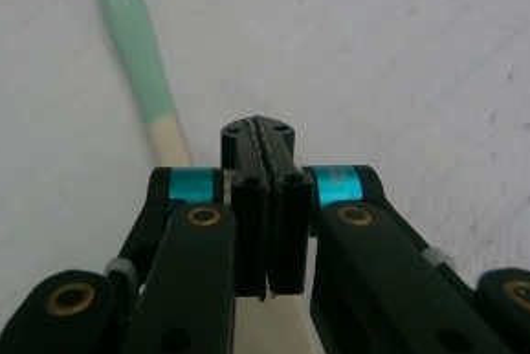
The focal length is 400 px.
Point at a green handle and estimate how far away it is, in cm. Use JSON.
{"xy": [136, 35], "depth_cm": 17.3}
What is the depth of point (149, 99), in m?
0.156
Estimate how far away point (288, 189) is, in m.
0.073
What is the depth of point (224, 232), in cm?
6.3
